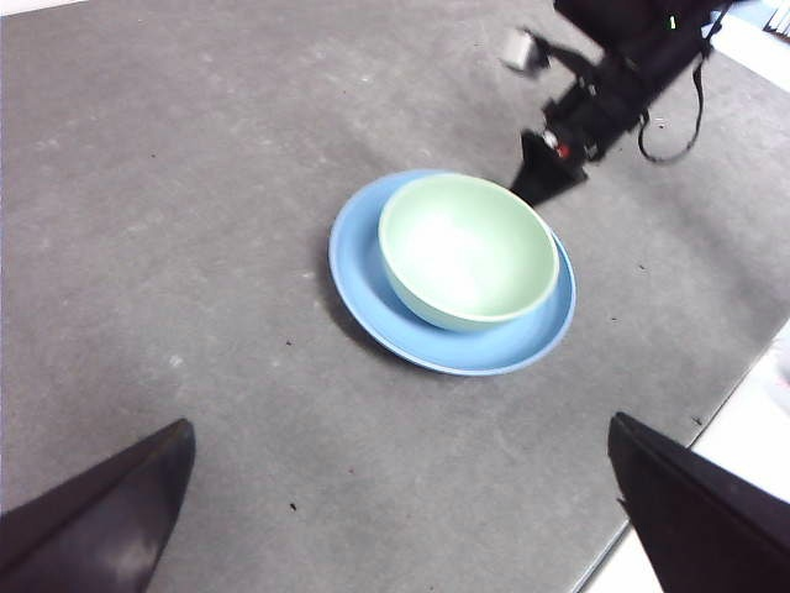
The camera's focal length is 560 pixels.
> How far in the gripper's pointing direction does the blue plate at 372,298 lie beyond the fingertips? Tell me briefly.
Around 32.3 centimeters to go.
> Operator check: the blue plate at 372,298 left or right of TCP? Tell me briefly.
Left, I think.
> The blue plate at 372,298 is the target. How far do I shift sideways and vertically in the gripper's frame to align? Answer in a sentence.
Go 2.7 centimeters to the left and 9.0 centimeters down.
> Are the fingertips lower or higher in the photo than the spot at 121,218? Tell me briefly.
In the photo, the fingertips appear lower than the spot at 121,218.
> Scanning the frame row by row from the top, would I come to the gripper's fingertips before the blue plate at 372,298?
No.
